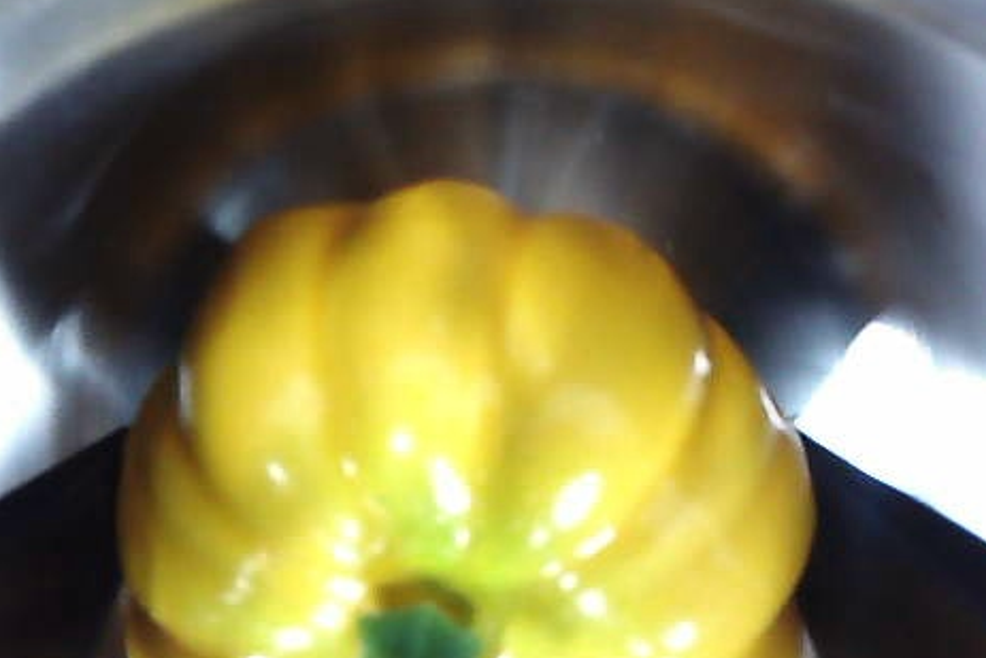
How far are the tips of the gripper jaws from the pumpkin seen at (465, 463)?
A. 2.9 in
B. 7.7 in
C. 4.7 in
D. 1.8 in
-> D.
